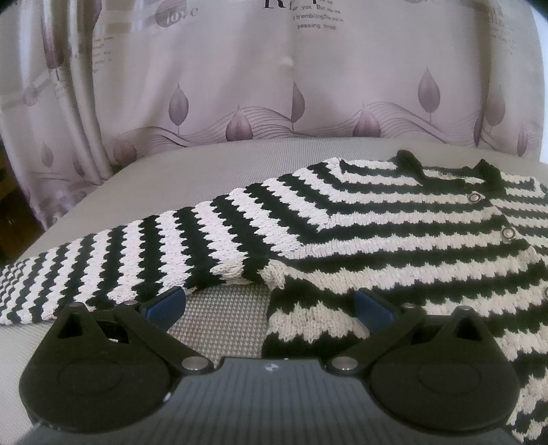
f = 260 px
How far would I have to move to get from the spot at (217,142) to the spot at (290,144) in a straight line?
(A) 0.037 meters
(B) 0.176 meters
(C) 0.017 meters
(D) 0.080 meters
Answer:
B
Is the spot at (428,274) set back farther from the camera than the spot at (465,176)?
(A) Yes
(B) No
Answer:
B
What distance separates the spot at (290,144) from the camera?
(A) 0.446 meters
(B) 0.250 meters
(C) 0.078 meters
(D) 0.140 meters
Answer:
A
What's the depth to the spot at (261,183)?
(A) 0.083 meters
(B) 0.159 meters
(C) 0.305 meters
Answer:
C
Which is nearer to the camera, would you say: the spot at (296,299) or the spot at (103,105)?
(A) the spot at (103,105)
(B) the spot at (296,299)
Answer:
B
